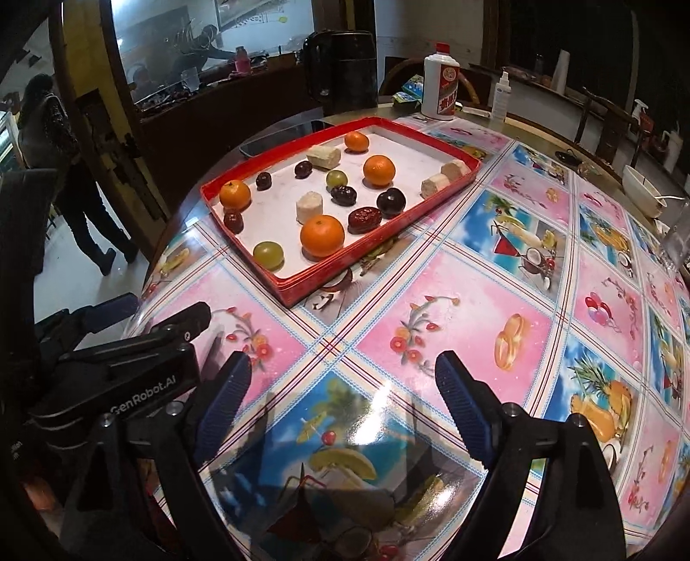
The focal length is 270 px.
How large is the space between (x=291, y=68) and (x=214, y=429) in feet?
4.998

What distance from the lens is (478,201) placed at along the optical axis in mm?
275

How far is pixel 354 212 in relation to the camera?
23.3cm

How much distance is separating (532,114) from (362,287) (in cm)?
162.6

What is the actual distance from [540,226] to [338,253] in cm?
25.1

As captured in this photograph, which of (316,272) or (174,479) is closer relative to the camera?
(174,479)

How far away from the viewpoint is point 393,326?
18.6cm

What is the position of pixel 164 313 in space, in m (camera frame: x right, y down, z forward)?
(-0.160, 0.026, 0.199)

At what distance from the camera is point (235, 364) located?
0.321ft

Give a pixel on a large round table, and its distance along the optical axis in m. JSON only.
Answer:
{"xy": [431, 302], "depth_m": 0.196}

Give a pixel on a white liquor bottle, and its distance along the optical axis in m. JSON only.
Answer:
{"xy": [440, 82], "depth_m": 0.398}

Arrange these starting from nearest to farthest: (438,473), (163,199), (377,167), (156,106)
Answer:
(438,473), (377,167), (156,106), (163,199)

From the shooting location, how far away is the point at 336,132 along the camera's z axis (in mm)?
349

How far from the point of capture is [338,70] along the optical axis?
48.0cm

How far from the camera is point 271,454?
0.134 m

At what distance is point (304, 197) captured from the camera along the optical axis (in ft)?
0.789

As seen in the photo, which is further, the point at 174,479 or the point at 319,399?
the point at 319,399

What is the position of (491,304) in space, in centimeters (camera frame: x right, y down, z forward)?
(12.1, 1.6, 19.1)

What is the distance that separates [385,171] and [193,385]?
0.849 ft
